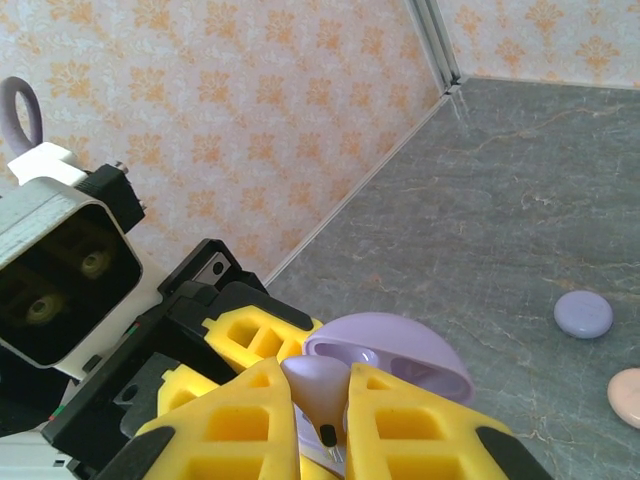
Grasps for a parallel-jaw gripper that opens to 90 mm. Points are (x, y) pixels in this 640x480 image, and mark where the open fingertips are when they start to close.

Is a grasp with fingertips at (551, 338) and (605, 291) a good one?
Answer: Yes

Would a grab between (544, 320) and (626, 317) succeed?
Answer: Yes

